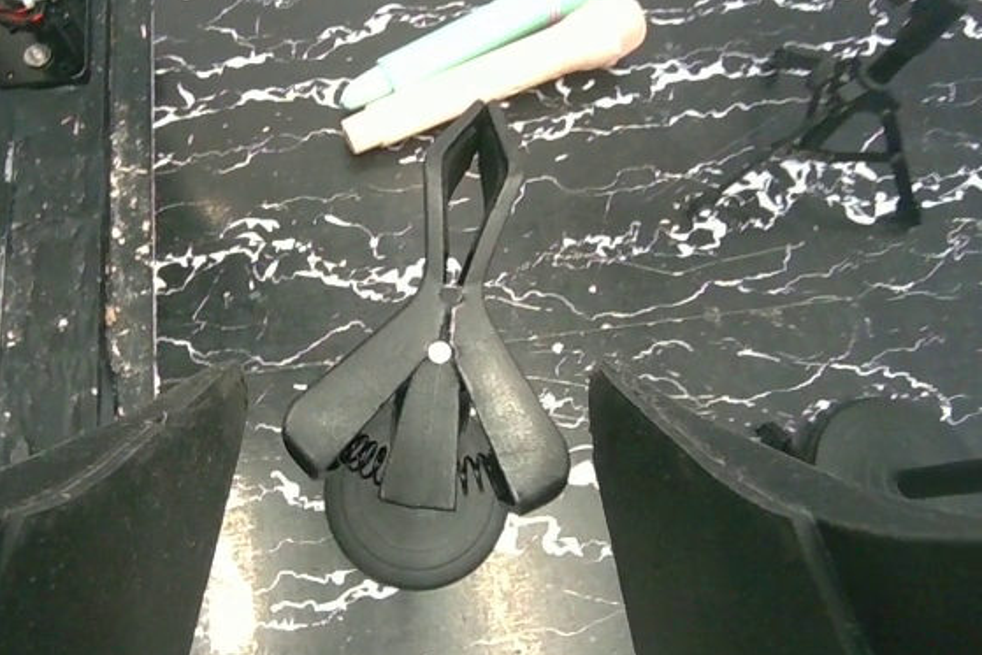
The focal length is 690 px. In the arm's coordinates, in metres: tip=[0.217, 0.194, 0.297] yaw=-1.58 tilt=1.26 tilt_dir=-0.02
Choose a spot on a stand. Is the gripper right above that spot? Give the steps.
Stand: at (847, 86)
Spot straight below the gripper: (413, 379)
Offset right in the picture ≈ 0.267 m
Offset up in the picture ≈ 0.235 m
Picture right, in the arm's axes = (cos(yaw), sin(yaw)) = (cos(-1.58), sin(-1.58)) = (-0.009, -1.000)
Picture up, in the arm's axes = (-sin(yaw), cos(yaw)) = (1.000, -0.009)
Move = offset right × picture right + offset up × picture up = 0.267 × (-0.009, -1.000) + 0.235 × (1.000, -0.009) = (0.233, -0.269) m
Target = tip + move = (0.217, 0.194) + (0.233, -0.269) = (0.450, -0.075) m
Distance to move = √(0.233² + (-0.269)²) = 0.356 m
Lined up (within 0.02 m)? 0.356 ≥ 0.02, so no
